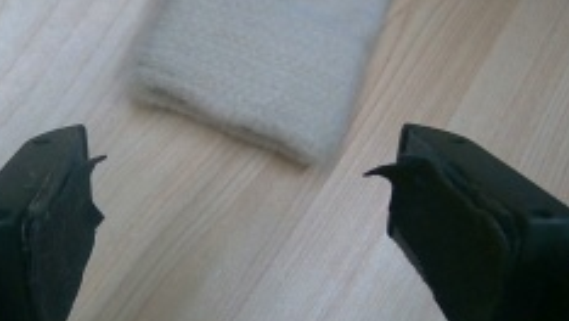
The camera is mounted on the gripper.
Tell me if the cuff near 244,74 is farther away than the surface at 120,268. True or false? True
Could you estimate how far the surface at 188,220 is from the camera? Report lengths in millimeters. Around 173 millimeters
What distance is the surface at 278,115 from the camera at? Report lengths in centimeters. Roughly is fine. Around 19 centimeters
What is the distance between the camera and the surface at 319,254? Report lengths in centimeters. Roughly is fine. Around 18 centimeters
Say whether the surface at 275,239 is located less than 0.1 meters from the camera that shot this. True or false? False
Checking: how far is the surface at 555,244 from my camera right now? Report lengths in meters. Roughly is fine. Around 0.08 meters
